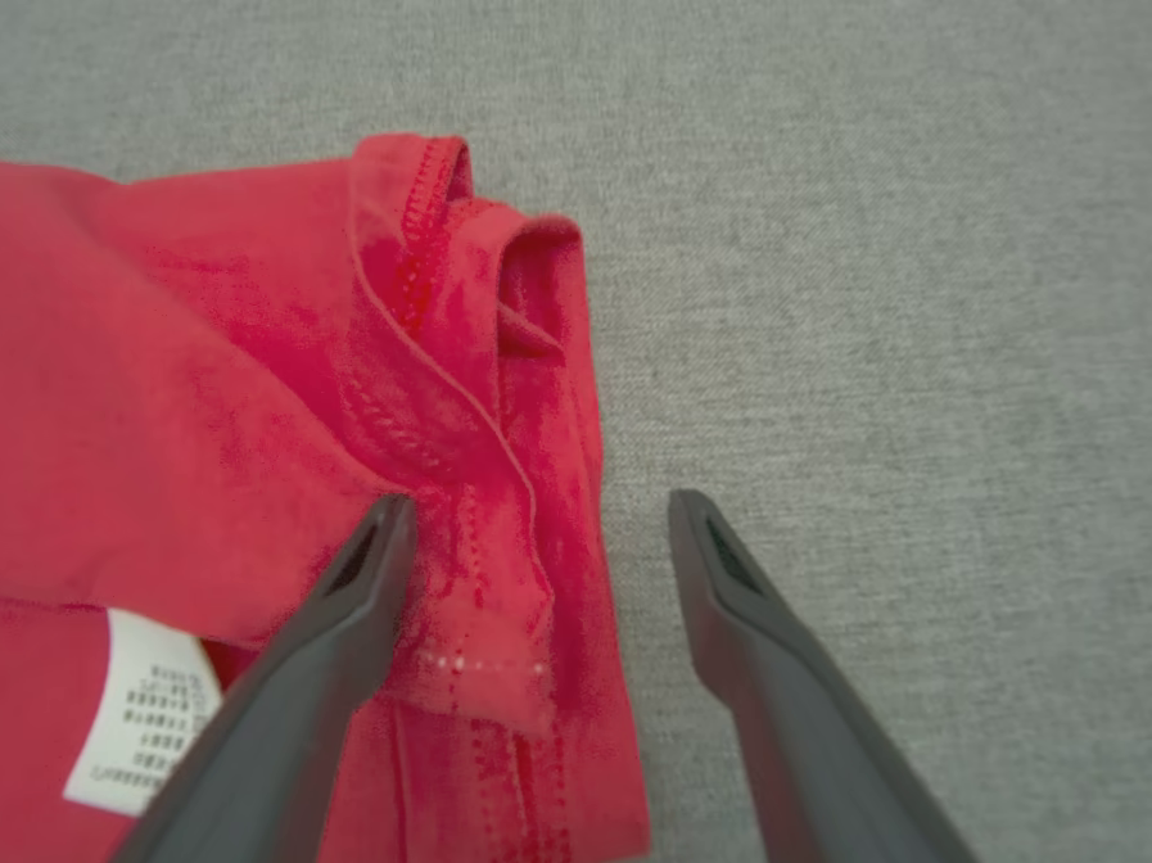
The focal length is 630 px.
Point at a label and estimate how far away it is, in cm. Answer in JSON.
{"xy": [139, 731], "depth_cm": 9.9}
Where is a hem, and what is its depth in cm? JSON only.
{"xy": [491, 384], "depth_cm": 10.4}
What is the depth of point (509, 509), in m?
0.104
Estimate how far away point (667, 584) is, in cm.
10.6
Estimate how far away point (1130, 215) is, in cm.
12.9
